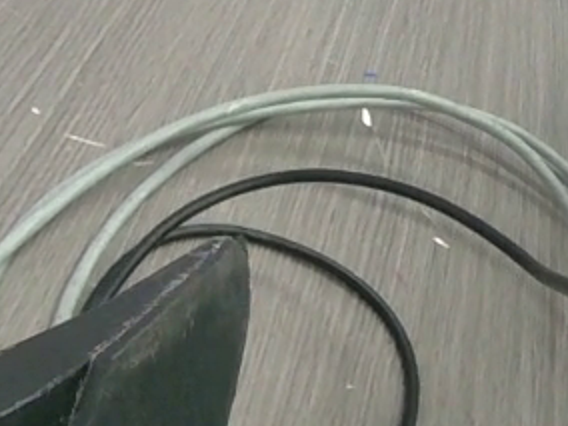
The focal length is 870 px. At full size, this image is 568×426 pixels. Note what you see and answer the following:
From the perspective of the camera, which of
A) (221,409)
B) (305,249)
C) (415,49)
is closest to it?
(221,409)

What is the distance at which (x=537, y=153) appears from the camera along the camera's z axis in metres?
0.478

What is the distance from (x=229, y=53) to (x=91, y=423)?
388 mm

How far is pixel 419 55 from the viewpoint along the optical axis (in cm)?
51.7

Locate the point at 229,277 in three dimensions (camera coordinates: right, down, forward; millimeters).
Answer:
(-8, 10, 142)

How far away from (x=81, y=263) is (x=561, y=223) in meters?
0.252

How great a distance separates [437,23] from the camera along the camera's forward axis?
1.783 feet

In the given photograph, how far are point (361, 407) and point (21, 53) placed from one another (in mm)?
223

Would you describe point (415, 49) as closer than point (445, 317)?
No

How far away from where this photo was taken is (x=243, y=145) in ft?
1.399

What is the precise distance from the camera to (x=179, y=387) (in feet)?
0.387

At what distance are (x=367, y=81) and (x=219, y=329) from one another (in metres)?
0.367

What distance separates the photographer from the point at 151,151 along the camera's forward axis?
407mm

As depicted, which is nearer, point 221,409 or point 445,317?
point 221,409

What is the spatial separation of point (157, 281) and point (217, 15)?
0.375 meters

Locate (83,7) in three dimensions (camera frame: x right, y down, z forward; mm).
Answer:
(-98, -103, 452)

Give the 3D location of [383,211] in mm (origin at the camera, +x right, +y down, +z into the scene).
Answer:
(50, -1, 427)

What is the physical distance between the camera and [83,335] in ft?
0.347

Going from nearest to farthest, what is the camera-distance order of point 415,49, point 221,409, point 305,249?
point 221,409, point 305,249, point 415,49

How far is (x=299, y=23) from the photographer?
0.498m

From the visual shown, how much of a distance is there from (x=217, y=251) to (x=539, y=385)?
0.288 meters

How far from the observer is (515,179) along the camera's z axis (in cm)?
47.1
